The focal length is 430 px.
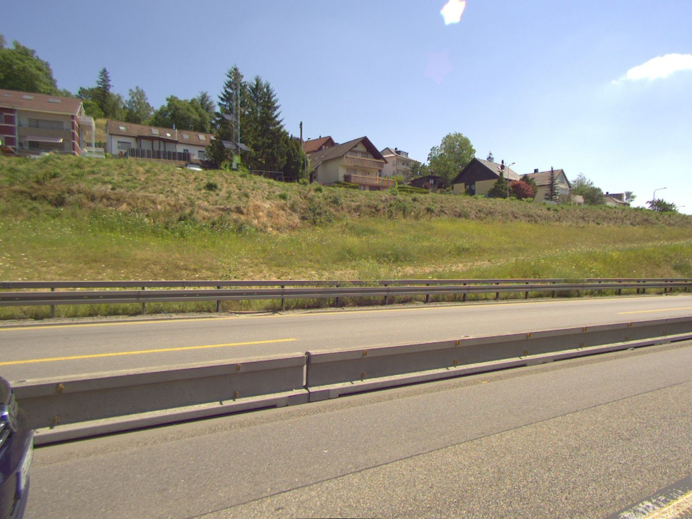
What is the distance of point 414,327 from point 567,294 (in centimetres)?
1349

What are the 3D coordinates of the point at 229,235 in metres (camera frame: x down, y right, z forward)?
(-1.60, -8.05, 29.46)

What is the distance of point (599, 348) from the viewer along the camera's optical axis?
7.58m

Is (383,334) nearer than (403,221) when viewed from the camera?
Yes

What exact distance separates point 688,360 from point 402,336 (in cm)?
463

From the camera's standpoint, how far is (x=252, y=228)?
31.6m

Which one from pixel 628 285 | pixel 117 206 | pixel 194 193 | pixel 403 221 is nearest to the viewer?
pixel 628 285

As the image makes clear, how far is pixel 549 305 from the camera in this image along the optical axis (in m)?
15.1

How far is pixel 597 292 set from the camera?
21991 mm

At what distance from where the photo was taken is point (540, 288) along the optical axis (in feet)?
67.0

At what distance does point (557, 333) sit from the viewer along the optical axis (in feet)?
23.3

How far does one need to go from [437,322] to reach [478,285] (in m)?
7.88

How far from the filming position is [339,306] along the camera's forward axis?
44.0 ft

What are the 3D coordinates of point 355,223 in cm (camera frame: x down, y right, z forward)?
(-315, 82, 3893)

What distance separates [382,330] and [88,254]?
17.5 metres

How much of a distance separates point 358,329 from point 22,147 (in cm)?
752

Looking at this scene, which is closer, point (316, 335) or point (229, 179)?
point (316, 335)

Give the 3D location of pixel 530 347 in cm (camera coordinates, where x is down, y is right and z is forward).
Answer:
(134, 292, 675)

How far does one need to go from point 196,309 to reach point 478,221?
4484 cm

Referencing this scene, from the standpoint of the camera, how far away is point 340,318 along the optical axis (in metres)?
10.9

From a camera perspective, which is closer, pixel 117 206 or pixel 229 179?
pixel 117 206

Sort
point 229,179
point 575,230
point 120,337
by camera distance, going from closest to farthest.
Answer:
1. point 120,337
2. point 229,179
3. point 575,230

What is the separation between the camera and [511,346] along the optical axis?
21.2ft
